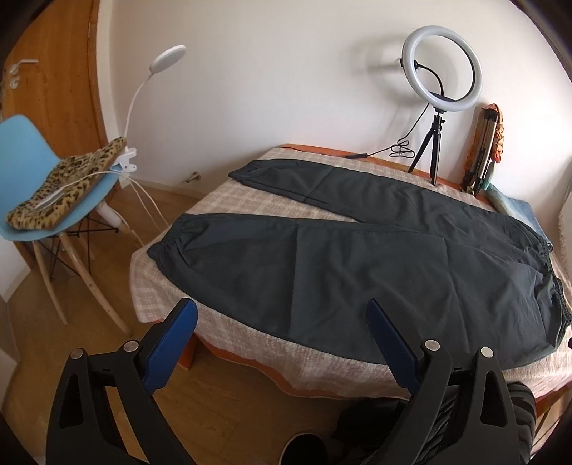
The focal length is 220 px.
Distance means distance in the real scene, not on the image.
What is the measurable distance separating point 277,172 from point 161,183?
1.03 metres

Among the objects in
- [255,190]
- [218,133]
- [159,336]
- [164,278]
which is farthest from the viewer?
[218,133]

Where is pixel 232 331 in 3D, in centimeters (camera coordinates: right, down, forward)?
(-5.9, 11.1, 23.9)

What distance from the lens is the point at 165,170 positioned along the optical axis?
1.10 m

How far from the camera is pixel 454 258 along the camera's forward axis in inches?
10.69

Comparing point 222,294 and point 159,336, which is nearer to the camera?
point 159,336

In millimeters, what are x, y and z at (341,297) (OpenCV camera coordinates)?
(69, 70, 242)

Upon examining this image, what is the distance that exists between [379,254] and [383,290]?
0.06 meters

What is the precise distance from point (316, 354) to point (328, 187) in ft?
1.12

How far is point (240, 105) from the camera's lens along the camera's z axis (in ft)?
2.36

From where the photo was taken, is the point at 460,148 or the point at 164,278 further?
the point at 460,148

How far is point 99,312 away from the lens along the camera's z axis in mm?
571

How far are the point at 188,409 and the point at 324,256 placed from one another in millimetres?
527

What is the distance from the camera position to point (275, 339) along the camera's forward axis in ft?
0.70

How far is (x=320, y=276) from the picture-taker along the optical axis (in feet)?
0.87

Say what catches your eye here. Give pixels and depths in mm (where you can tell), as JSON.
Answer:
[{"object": "checked table cover", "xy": [229, 322], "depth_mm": 231}, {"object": "folded tripod", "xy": [483, 150]}, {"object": "blue chair", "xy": [39, 172]}]

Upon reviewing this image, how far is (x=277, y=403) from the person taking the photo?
43.2cm

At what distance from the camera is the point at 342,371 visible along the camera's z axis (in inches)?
7.82
